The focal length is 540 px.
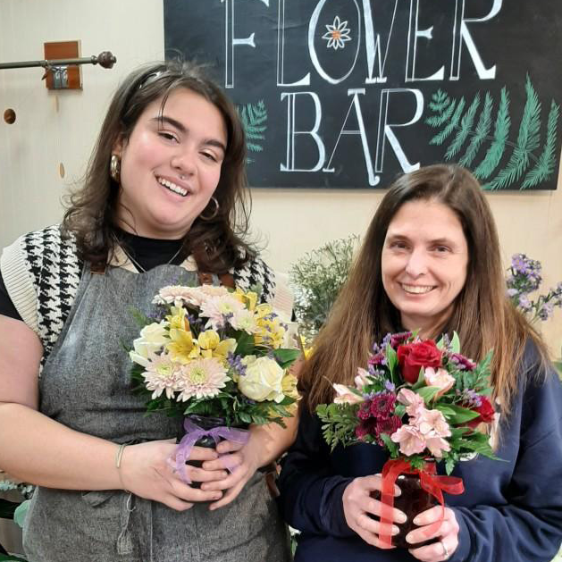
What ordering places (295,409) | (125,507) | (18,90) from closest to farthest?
(125,507), (295,409), (18,90)

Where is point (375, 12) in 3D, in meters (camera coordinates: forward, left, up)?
(2.17, -0.38, 1.06)

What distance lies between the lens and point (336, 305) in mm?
1308

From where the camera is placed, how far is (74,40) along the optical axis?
8.14 ft

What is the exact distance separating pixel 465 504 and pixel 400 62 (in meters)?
1.75

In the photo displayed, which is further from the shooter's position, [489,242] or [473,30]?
[473,30]

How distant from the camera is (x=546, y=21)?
207 cm

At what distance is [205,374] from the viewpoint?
32.2 inches

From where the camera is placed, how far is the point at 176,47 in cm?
239

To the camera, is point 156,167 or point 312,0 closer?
point 156,167

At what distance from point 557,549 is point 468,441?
0.40m

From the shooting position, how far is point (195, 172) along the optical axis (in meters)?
1.05

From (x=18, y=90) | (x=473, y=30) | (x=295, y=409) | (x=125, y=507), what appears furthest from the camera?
(x=18, y=90)

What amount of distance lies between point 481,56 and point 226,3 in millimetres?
1057

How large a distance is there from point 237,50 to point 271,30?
0.53 feet

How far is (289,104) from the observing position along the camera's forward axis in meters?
2.30

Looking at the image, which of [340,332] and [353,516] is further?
[340,332]

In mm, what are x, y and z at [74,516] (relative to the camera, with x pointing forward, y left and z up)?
(969, 380, -435)

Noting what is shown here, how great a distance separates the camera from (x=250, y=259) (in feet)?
3.95

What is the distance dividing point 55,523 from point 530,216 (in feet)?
6.66

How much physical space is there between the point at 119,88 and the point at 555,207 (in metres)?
1.82

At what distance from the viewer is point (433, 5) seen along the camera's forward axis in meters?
2.13

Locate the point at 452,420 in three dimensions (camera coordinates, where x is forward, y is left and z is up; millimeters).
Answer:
(802, -256, -209)
